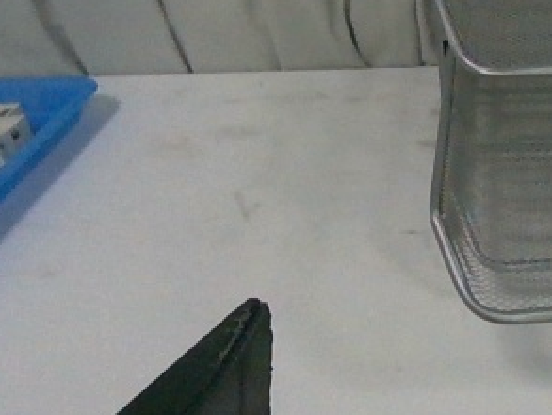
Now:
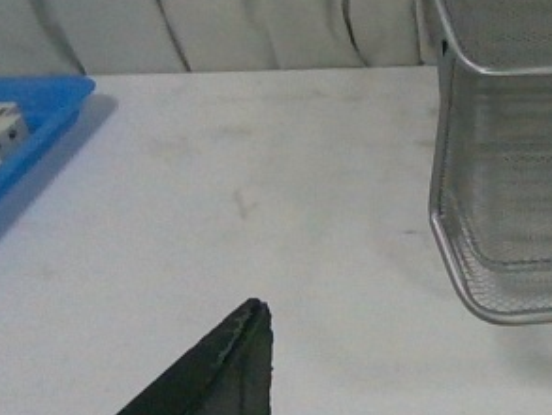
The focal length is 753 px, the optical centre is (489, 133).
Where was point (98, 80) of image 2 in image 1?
[101, 81]
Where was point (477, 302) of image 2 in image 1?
[478, 302]
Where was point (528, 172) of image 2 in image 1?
[529, 172]
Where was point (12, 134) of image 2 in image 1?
[15, 135]
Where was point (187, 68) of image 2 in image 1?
[189, 69]
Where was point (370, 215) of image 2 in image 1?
[371, 216]
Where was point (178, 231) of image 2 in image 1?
[179, 231]
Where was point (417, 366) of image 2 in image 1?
[418, 366]
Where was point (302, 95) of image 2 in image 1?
[303, 95]
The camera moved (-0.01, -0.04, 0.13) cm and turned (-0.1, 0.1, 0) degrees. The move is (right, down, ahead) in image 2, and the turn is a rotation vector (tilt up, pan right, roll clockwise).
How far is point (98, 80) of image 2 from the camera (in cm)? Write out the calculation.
Same point in image 1: (101, 81)
Lens distortion: small
Without the rotation = (101, 81) rotated by (0.1, -0.1, 0) degrees = (99, 80)
Shift in x = 99 - 98 = 1 px, too small to triangulate
Depth by eye ~ 74.6 cm
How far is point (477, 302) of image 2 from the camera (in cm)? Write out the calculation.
Same point in image 1: (478, 302)
Lens distortion: small
Without the rotation = (478, 302) rotated by (0.1, -0.1, 0) degrees = (477, 301)
Shift in y = 301 - 302 = -1 px, too small to triangulate
Depth by eye ~ 32.7 cm
